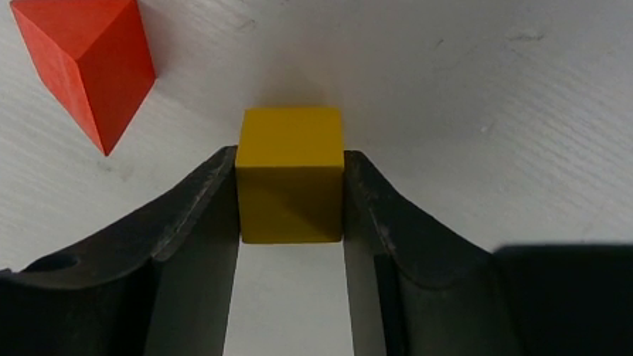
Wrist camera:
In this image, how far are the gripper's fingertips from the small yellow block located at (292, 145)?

0.016 m

